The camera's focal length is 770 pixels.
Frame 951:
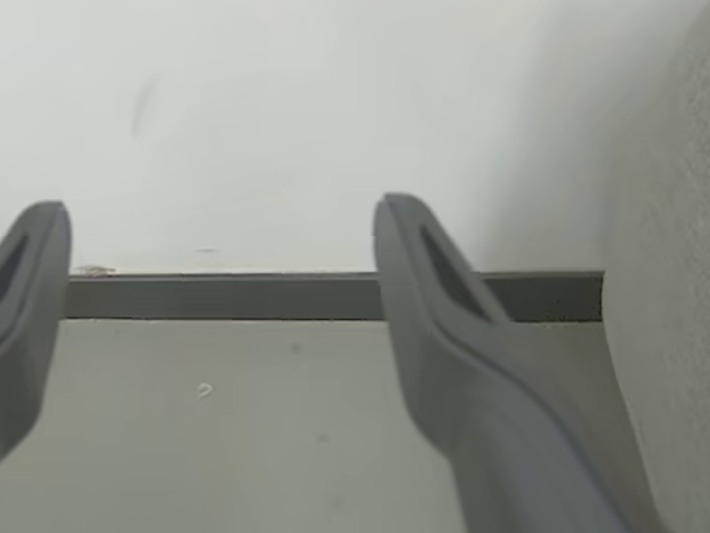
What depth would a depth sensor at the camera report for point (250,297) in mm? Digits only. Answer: 527
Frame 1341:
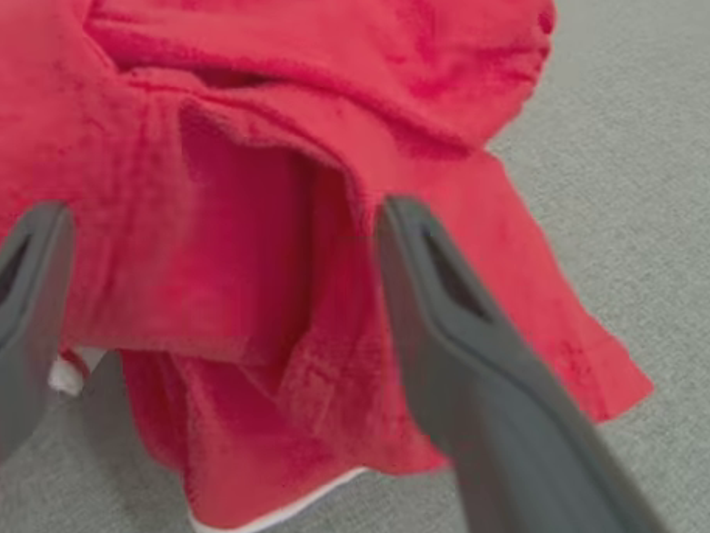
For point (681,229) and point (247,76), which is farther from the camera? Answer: point (681,229)
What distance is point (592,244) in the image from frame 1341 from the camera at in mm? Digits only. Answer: 364
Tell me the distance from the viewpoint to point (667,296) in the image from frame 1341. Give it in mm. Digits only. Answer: 360
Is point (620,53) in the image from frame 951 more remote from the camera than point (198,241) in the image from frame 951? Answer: no
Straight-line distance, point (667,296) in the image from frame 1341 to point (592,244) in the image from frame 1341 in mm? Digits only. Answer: 35
